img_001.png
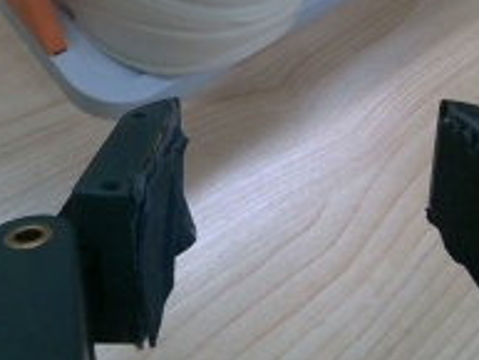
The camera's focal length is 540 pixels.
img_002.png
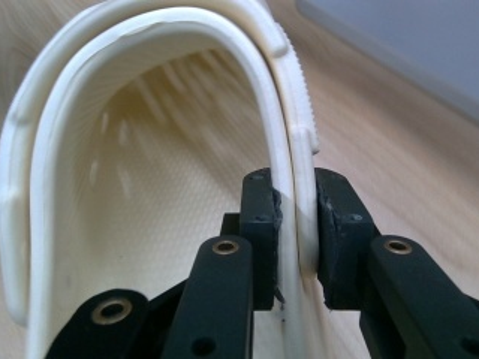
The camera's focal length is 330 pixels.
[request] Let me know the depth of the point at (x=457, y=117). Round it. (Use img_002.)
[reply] Roughly 17 centimetres.
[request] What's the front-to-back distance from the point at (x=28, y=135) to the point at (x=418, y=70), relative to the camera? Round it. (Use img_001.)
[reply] Roughly 5 centimetres.
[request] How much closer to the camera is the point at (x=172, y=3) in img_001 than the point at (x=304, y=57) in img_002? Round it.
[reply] 6 centimetres.
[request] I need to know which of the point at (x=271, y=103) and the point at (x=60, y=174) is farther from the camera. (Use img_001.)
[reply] The point at (x=271, y=103).
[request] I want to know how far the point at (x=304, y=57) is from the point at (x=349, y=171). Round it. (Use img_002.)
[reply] Roughly 9 centimetres.
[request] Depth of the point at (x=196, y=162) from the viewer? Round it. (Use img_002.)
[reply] Roughly 18 centimetres.
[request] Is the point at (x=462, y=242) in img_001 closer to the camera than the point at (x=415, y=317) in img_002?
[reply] No.
